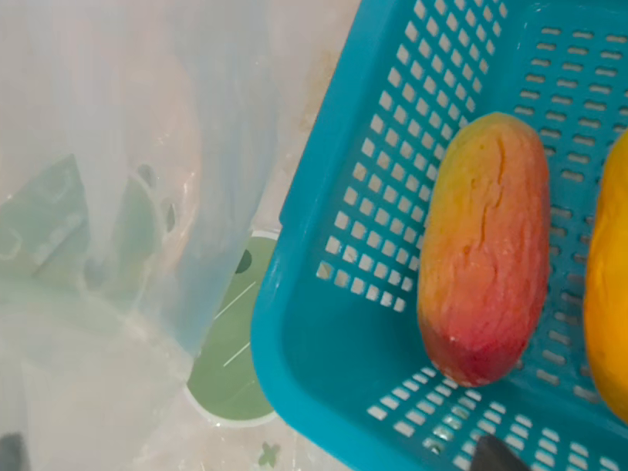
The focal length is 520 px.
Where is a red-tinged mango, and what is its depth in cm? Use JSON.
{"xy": [482, 247], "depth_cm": 21.5}
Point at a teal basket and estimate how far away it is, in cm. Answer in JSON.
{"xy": [335, 247], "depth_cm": 21.7}
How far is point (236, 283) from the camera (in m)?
0.336
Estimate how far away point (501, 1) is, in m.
0.272
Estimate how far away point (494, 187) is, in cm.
21.9
